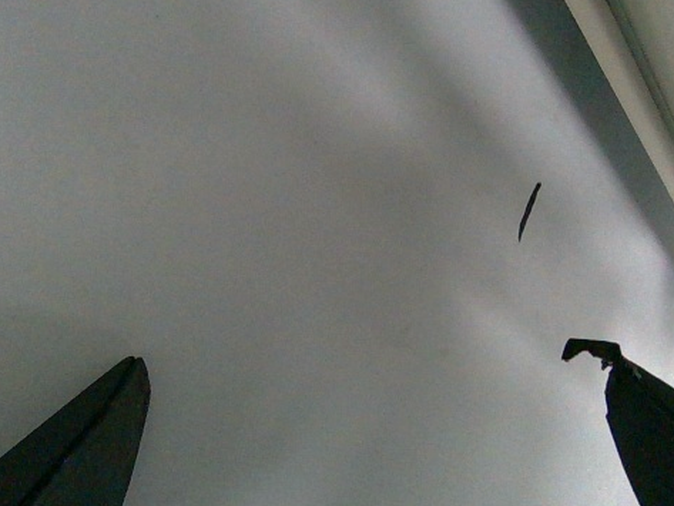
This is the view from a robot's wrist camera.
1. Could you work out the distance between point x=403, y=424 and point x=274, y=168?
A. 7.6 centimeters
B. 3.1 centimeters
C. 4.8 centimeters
A
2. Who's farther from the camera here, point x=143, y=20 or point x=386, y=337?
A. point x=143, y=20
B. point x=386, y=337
B
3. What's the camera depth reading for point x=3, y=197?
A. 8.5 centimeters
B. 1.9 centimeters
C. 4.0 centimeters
A
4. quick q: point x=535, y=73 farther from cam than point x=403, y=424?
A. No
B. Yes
B
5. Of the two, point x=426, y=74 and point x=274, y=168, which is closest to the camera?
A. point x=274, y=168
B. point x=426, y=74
A
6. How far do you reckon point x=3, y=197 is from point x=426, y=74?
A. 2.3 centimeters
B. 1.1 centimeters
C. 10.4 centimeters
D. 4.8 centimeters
C
